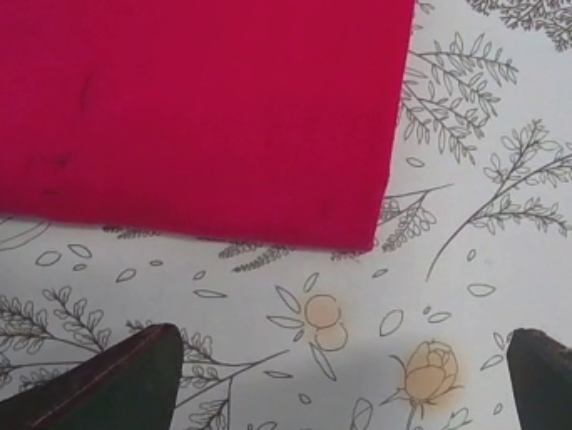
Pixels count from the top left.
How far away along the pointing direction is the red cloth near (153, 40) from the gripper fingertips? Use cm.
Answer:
~7.5 cm
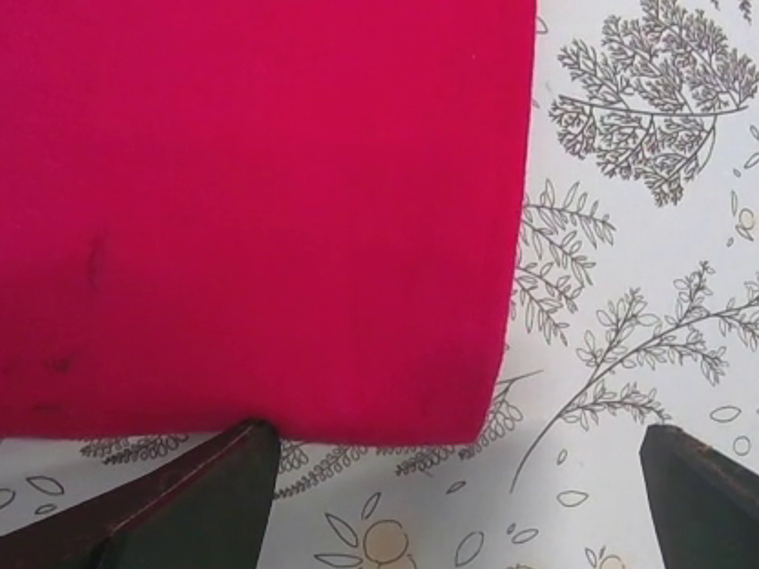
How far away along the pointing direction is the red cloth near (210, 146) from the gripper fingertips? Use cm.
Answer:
~3.5 cm
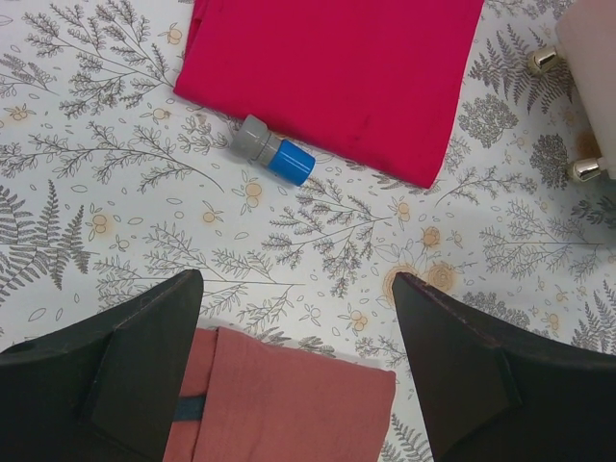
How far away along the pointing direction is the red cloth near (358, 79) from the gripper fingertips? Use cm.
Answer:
~23.2 cm
